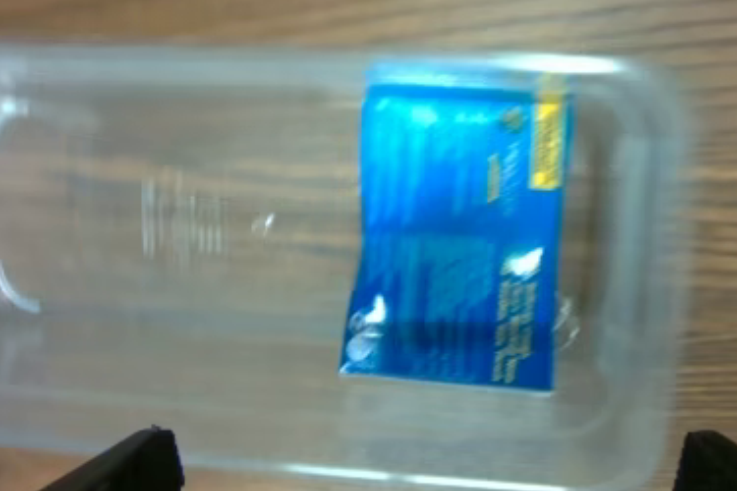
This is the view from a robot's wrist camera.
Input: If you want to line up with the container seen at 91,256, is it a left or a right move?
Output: left
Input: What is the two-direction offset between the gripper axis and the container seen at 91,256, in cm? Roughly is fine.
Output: left: 16; down: 7
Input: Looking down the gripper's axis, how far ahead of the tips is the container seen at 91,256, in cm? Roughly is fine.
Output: 21
